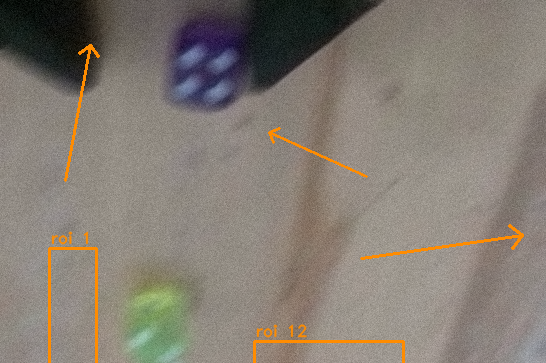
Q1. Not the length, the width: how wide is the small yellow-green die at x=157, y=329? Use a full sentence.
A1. To grasp the small yellow-green die at x=157, y=329, the gripper must open about 15 mm.

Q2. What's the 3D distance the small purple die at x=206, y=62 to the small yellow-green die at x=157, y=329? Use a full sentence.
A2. The Euclidean distance from the small purple die at x=206, y=62 to the small yellow-green die at x=157, y=329 measures 66 mm.

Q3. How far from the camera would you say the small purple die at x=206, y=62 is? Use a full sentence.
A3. Looking through the camera, the small purple die at x=206, y=62 is about 103 mm away.

